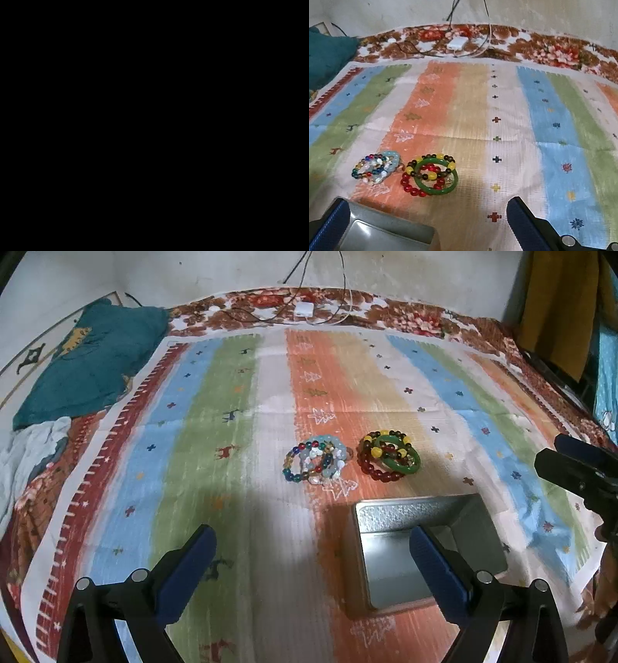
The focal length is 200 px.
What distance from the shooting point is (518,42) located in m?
0.845

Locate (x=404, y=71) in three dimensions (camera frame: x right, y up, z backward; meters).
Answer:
(-0.203, 0.196, -0.668)

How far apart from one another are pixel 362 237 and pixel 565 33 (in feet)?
3.892

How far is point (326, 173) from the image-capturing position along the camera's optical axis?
0.310 m

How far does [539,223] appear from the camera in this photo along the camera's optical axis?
8.1 cm

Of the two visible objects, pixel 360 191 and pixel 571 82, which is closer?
pixel 360 191

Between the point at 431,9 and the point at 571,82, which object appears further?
the point at 431,9

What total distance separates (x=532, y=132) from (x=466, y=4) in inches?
32.21

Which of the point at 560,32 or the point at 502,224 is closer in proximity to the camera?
the point at 502,224

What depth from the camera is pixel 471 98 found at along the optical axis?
1.697ft

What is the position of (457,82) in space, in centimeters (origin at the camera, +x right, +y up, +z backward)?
(-1.6, 13.0, -59.0)

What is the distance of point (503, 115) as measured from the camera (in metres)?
0.460

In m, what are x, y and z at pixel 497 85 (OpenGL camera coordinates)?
(0.102, 0.121, -0.581)

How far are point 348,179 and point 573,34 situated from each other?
3.869 ft

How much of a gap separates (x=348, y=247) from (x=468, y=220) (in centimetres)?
17.9

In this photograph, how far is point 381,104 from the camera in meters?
0.501

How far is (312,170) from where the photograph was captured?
314mm

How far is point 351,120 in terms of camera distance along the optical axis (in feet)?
1.473

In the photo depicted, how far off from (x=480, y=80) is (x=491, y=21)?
548mm

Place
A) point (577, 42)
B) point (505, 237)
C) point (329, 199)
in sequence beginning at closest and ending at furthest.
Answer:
point (505, 237)
point (329, 199)
point (577, 42)

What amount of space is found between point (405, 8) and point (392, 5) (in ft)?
0.282

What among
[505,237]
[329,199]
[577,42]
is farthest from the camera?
[577,42]

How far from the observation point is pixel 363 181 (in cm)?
30.3
